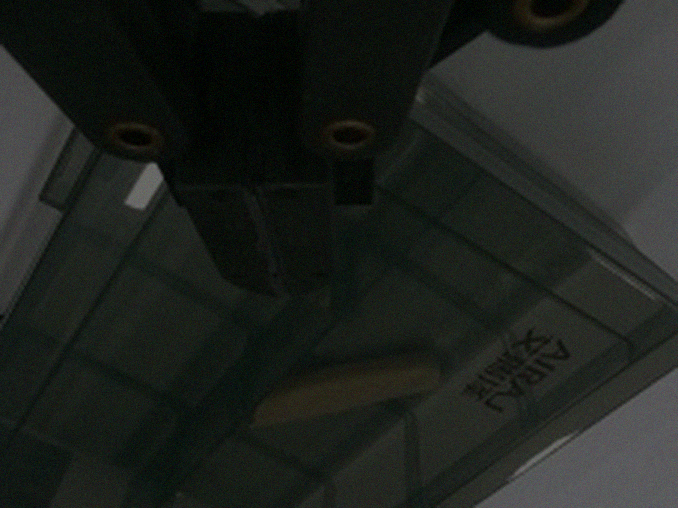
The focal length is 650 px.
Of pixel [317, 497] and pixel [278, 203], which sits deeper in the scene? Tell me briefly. Pixel [317, 497], by depth.
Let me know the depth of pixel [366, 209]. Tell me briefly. Roughly 0.183 m.
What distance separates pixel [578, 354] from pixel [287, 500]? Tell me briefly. About 0.139 m, straight-line.
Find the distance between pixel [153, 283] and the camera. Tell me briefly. 0.200 m, roughly.
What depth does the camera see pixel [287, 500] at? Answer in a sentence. Its depth is about 0.257 m.
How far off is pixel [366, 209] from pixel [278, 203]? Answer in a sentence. They're about 0.099 m apart.
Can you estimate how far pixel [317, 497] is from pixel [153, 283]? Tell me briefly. Estimated: 0.112 m.
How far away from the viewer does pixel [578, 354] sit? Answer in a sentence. The depth is 0.176 m.
